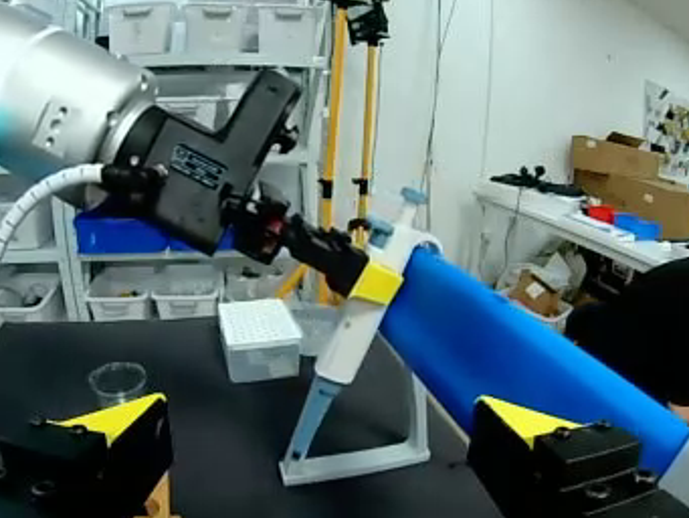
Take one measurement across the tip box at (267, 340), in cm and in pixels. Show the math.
Actual size ≈ 10.9 cm
Edges: (222, 344), (302, 337)
Size in the image = √((302 - 222)² + (344 - 337)²) = 80 px
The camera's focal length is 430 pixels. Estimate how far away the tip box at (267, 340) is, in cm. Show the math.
Distance = focal length · actual size / size in the image = 430 · 10.9 / 80 = 58.6 cm
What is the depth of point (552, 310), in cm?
205.1
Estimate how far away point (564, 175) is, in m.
2.931
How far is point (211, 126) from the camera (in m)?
1.617
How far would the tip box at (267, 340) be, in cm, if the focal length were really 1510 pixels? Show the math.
Distance = focal length · actual size / size in the image = 1510 · 10.9 / 80 = 205.7 cm
